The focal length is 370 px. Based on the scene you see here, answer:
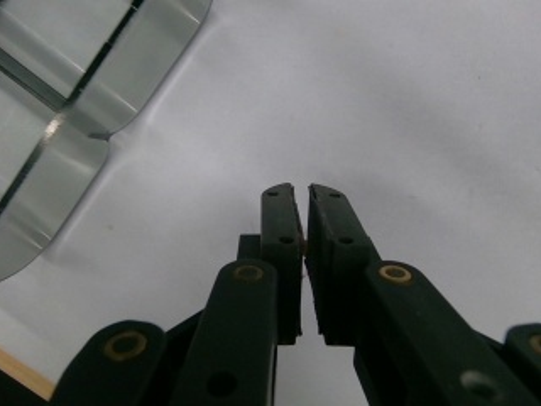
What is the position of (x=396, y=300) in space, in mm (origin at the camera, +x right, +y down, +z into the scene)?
(22, 17, 63)

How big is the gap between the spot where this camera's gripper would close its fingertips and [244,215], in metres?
0.030

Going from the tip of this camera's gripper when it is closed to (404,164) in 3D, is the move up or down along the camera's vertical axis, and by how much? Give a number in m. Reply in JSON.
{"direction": "up", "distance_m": 0.020}

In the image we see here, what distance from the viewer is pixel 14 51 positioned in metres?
0.127

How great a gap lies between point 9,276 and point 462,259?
173 millimetres

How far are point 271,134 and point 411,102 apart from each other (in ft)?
0.167

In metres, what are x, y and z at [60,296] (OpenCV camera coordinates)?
(-0.082, 0.037, 0.142)

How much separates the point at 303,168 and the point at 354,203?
23 millimetres

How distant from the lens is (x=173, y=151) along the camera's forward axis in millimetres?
133

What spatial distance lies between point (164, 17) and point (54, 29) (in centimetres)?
3.9

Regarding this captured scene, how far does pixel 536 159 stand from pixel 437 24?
61 mm

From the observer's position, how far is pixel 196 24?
12.6cm

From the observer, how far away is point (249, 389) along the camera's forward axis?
0.046 m

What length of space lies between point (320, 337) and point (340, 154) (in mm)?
71

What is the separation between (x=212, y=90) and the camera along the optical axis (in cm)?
12.9

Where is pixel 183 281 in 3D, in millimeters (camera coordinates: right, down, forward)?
(-33, 30, 141)

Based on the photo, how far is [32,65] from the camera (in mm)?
128

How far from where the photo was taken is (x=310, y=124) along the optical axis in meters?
0.131

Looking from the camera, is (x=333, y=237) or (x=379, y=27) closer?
(x=333, y=237)

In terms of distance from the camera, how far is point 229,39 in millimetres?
127

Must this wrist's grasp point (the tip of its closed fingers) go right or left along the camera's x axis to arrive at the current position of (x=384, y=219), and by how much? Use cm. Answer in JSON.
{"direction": "right", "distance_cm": 3.4}

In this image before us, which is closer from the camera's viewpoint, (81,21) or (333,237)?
(333,237)

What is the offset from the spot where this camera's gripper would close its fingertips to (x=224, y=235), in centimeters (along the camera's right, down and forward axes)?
(-2.6, 0.6, 2.5)

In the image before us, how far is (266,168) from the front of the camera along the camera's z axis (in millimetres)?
134
